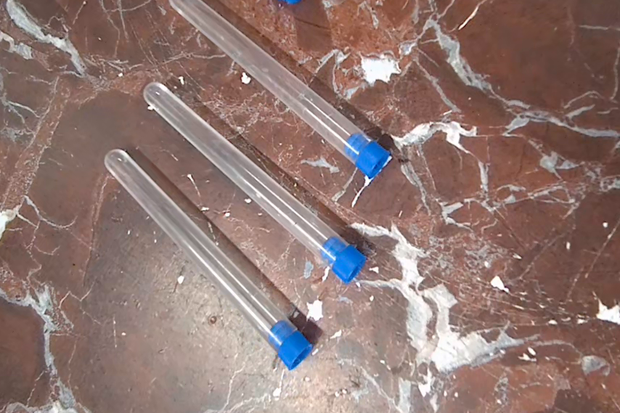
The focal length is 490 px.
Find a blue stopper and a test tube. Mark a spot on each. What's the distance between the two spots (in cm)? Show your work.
Blue stopper: pixel (291, 344), depth: about 24.9 cm
Test tube: pixel (228, 274), depth: about 27.6 cm
Difference across the image: about 4.8 cm
Depth difference = 27.6 - 24.9 = 2.7 cm
Total distance = sqrt(difference across the image^2 + depth difference^2) = sqrt(4.8^2 + 2.7^2) = 5.5 cm
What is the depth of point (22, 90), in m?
0.326
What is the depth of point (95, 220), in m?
0.303
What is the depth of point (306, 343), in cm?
25.2
